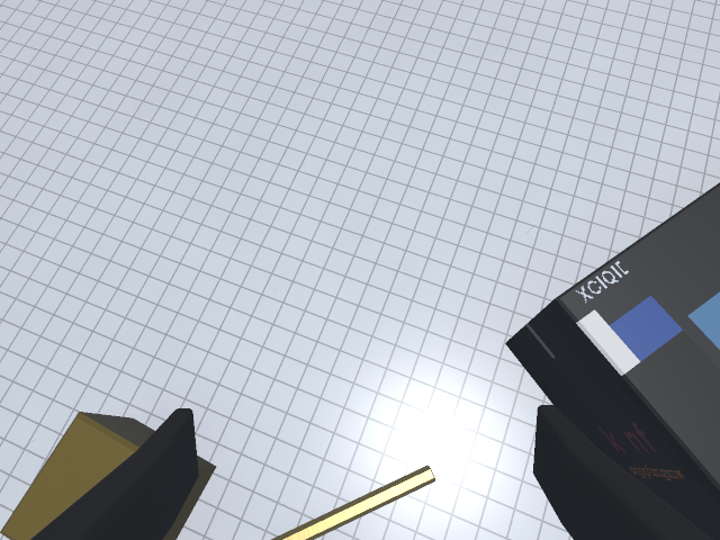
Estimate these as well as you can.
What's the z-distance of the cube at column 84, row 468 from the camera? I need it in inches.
Depth: 6.0 in.

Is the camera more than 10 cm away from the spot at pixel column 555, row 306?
Yes

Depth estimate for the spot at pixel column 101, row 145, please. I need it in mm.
I'd say 243 mm.

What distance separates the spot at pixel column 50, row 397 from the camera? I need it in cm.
20.1 cm or so.

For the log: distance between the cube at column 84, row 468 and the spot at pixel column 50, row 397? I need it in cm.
~6.4 cm

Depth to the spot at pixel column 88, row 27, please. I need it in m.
Maybe 0.270 m.

